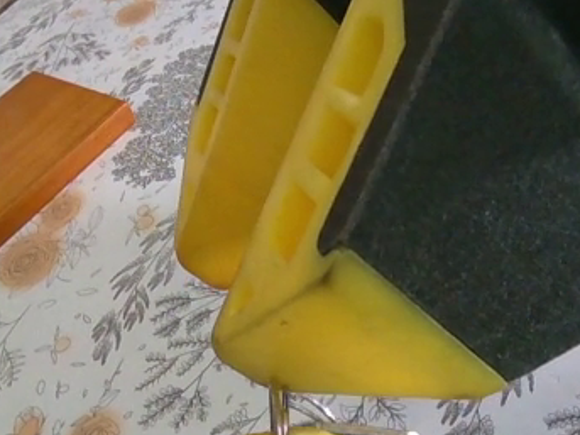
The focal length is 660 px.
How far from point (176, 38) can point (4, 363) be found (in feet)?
0.997

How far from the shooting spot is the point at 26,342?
1.183 feet

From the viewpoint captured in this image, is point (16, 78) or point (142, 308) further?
point (16, 78)

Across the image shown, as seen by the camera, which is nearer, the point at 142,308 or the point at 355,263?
the point at 355,263

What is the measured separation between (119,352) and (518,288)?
29.0cm

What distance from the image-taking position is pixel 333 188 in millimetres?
79

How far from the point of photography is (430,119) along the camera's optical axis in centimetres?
7.0

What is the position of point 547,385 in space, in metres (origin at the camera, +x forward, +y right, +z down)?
(0.278, 0.108, 0.070)

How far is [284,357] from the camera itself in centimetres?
9.3

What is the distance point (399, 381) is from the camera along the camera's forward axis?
9.0 cm

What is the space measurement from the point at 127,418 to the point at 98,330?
6.0 centimetres

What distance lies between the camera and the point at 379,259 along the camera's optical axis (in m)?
0.075

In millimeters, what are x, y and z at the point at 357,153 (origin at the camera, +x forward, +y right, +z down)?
(76, 8, -7)

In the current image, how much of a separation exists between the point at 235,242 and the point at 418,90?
0.238ft

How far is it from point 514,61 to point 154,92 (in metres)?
0.452

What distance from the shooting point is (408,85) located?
2.74 inches

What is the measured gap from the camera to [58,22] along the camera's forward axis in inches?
24.36

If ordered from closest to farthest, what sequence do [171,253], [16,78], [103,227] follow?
[171,253], [103,227], [16,78]

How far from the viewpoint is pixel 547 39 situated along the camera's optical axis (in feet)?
0.234

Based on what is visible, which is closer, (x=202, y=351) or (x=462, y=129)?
(x=462, y=129)

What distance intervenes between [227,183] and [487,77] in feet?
0.226

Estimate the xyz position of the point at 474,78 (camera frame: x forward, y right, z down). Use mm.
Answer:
(70, 19, -15)

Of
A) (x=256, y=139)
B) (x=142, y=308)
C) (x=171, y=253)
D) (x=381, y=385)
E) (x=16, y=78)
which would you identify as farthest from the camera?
(x=16, y=78)
